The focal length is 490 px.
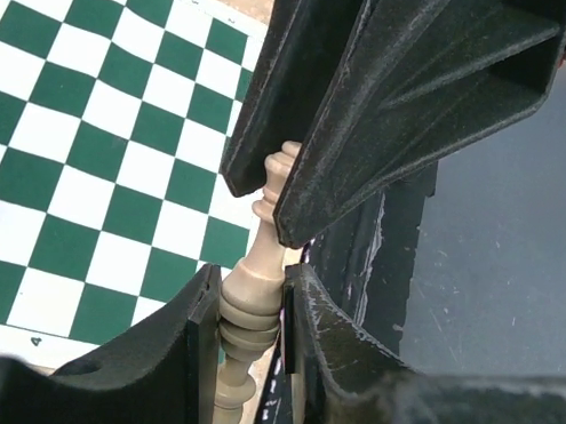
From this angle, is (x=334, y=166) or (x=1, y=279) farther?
(x=1, y=279)

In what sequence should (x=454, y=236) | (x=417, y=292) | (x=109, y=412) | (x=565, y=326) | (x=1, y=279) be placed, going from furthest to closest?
1. (x=565, y=326)
2. (x=454, y=236)
3. (x=417, y=292)
4. (x=1, y=279)
5. (x=109, y=412)

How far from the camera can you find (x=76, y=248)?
1.081ft

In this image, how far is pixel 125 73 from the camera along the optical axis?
38.2cm

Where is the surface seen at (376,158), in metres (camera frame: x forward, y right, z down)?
(0.117, 0.022, -0.013)

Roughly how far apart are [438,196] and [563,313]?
217 millimetres

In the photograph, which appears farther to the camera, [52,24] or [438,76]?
[52,24]

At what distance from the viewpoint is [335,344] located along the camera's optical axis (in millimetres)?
89

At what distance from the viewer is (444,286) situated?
48.5cm

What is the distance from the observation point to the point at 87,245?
0.334 meters

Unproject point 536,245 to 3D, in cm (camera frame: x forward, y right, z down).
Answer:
(58.0, 30.1, 3.9)

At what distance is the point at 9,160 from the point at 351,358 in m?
0.314

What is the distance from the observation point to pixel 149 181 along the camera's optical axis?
369mm

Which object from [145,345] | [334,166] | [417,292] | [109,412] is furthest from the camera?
[417,292]

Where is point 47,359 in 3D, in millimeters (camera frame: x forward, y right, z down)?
(305, -145, 90)

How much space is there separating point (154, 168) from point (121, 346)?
30.1 cm

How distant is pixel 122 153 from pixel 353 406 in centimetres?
35.1

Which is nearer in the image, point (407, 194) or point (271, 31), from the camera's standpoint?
point (271, 31)

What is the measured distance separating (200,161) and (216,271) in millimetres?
265

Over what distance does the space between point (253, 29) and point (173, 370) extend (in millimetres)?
433

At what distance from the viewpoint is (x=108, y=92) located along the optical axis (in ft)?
1.219

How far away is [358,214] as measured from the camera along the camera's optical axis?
463 millimetres

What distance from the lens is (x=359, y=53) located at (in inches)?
3.83
